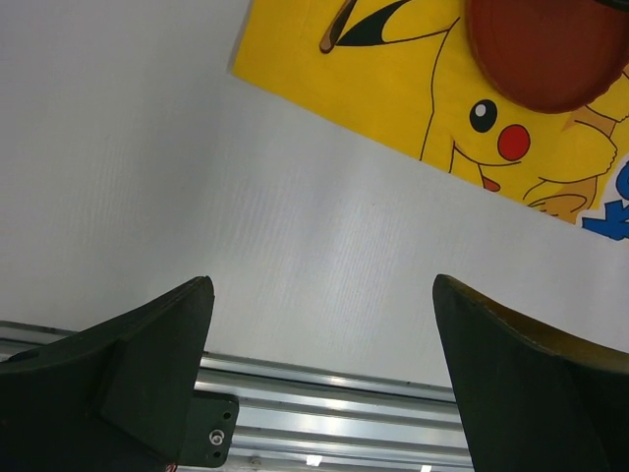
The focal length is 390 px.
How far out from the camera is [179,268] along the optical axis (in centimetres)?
32.1

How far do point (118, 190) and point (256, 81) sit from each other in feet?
0.453

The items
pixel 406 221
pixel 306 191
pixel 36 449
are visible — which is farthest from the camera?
pixel 406 221

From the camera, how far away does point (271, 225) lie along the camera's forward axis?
0.331 metres

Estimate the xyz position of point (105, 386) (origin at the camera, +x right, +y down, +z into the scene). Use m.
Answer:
(-0.044, 0.031, 0.078)

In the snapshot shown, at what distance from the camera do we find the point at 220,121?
0.999 feet

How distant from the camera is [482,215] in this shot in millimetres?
375

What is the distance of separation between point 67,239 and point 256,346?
178mm

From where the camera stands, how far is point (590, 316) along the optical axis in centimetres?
43.3

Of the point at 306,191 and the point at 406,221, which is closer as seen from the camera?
the point at 306,191

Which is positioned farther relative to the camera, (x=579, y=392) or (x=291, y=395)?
(x=291, y=395)

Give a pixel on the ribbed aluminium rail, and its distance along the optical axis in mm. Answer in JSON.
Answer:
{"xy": [324, 392], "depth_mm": 376}

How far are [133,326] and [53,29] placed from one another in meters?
0.281

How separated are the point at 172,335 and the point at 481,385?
8.8cm

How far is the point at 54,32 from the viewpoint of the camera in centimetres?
26.9

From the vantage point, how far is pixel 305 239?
0.341m

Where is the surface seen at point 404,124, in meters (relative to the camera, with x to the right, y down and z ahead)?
(0.075, -0.099, 0.338)

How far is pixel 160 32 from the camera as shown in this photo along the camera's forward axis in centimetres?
28.3
